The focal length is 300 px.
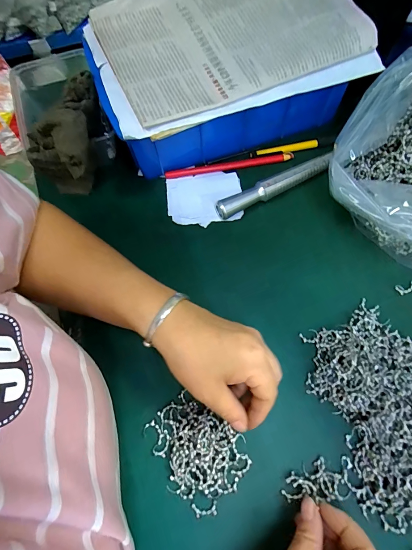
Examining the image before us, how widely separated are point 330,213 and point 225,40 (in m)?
0.227

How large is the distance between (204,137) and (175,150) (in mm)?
39

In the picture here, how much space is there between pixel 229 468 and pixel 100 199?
333 millimetres

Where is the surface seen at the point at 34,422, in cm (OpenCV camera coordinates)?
(-9.2, 7.9, 16.5)

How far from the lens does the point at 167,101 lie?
1.008ft

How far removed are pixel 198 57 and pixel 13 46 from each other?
2.217 m

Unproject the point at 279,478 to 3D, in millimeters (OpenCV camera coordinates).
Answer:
(66, 181, 271)

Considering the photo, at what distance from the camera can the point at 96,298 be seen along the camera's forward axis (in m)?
0.244

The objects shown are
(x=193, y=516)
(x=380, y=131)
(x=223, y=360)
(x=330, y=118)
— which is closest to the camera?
(x=223, y=360)

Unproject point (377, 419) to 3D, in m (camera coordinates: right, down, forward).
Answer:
(0.149, 0.126, 0.264)

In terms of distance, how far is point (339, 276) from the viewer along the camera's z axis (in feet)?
1.111

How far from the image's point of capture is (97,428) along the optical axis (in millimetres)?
206

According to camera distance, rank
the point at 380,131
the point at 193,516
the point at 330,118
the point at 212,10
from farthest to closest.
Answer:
the point at 330,118
the point at 212,10
the point at 380,131
the point at 193,516

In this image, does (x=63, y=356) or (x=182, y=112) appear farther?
(x=182, y=112)

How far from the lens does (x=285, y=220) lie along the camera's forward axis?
0.370 m

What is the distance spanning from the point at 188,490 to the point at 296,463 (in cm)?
9.9

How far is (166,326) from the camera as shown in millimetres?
228

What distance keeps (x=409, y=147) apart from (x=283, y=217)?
0.140m

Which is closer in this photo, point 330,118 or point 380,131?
point 380,131

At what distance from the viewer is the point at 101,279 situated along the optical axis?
0.246 meters

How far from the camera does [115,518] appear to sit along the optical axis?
196 mm

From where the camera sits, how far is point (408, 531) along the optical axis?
0.251m
